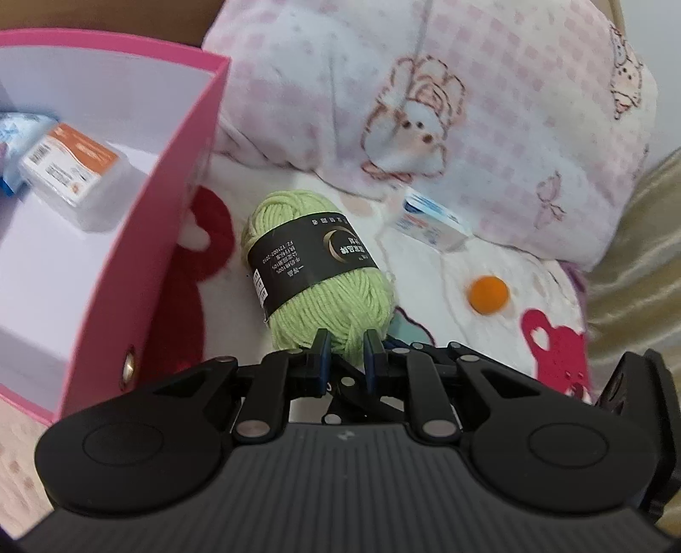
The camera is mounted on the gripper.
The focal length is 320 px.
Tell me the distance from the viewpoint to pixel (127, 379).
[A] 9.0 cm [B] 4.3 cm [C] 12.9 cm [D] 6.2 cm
[C]
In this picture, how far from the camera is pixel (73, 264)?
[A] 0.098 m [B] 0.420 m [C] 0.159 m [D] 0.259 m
[C]
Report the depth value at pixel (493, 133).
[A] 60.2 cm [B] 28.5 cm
[B]
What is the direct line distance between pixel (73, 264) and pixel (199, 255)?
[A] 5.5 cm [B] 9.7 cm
[B]
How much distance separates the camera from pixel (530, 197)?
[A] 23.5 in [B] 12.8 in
[B]
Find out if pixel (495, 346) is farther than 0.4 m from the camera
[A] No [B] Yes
[A]
